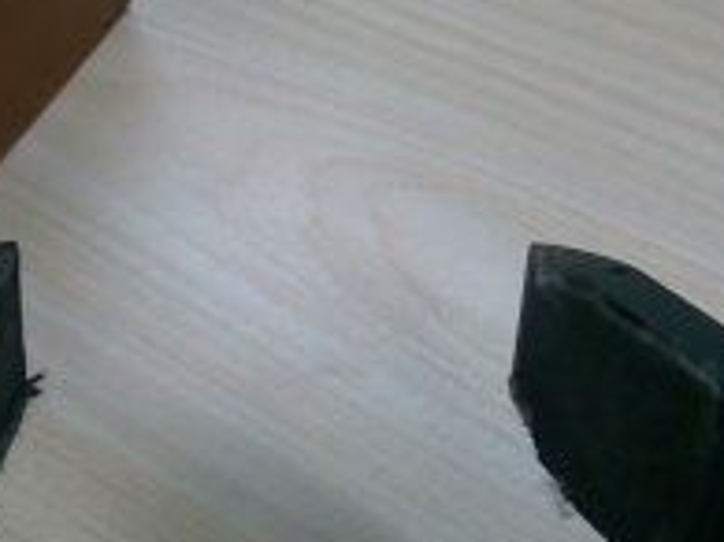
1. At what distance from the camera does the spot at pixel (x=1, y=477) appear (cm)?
12.3 centimetres
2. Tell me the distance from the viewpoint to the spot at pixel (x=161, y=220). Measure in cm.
15.1 centimetres
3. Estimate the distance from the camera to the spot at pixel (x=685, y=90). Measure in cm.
18.9 centimetres
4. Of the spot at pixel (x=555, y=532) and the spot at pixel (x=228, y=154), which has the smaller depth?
the spot at pixel (x=555, y=532)
